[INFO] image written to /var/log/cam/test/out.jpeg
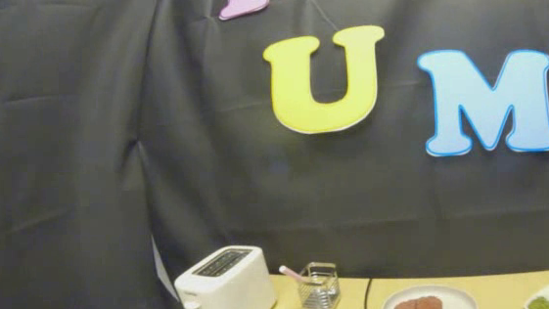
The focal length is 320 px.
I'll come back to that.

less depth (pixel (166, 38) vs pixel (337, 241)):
Pixel (337, 241).
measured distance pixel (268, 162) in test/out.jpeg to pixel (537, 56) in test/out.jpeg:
86 cm.
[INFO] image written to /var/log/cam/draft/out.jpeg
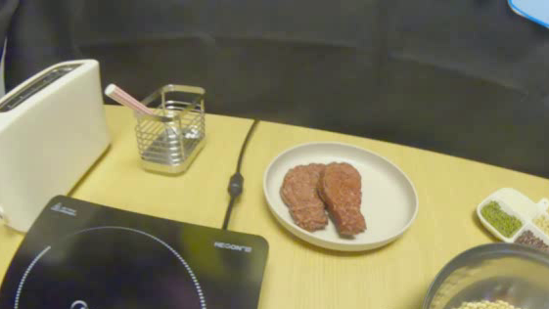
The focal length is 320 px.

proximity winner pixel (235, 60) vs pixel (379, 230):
Pixel (379, 230).
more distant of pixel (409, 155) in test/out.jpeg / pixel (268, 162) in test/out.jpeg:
Pixel (268, 162) in test/out.jpeg.
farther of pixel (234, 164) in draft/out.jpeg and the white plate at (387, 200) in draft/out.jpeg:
Pixel (234, 164) in draft/out.jpeg.
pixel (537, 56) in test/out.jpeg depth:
60 cm.
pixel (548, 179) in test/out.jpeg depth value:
60 cm.
